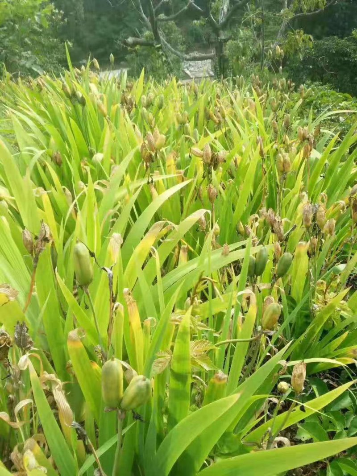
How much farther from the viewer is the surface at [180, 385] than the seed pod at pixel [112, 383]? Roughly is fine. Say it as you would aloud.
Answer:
Fourteen centimetres.
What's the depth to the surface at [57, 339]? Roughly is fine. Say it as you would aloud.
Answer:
Eighty-two centimetres.
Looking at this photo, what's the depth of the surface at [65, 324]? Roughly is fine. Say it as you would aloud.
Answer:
Eighty-four centimetres.
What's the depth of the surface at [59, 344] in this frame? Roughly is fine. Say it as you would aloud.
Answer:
Eighty-two centimetres.
